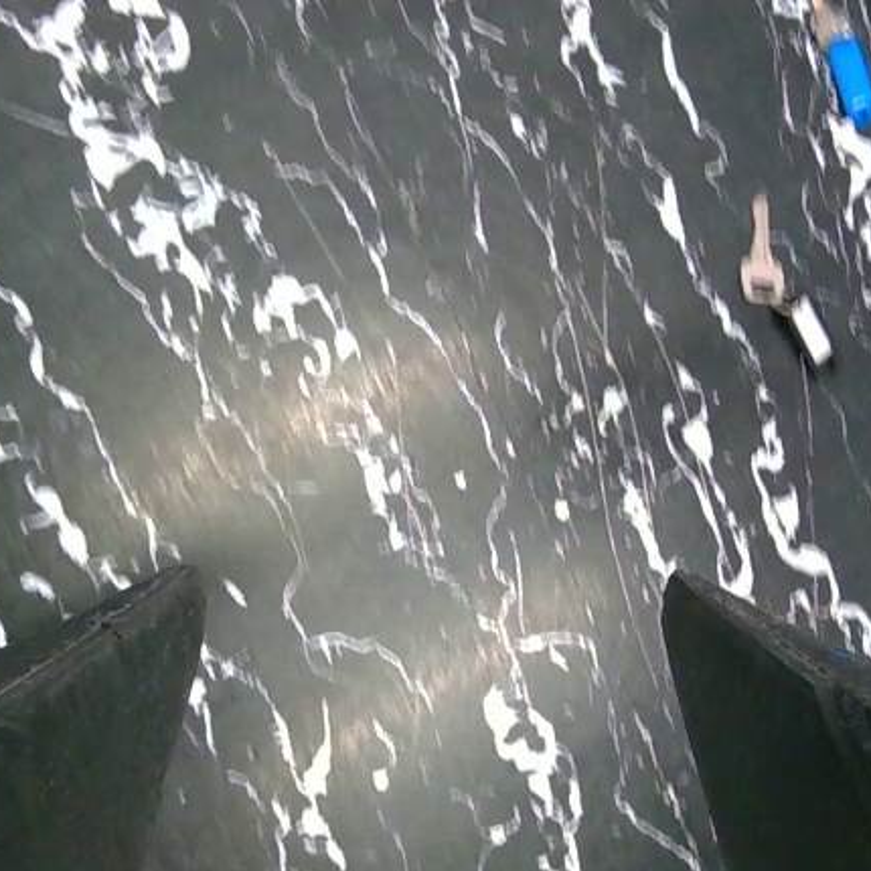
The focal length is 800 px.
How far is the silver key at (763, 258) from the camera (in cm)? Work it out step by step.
Physical size ≈ 5.7 cm
Endpoints: (763, 195), (763, 304)
Size in pixels = 304 - 195 = 109 px
Distance from the camera = focal length × physical size / size in pixels = 800 × 5.7 / 109 = 41.8 cm
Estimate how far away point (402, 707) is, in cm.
32.3
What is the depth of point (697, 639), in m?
0.132
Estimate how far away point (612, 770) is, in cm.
35.2
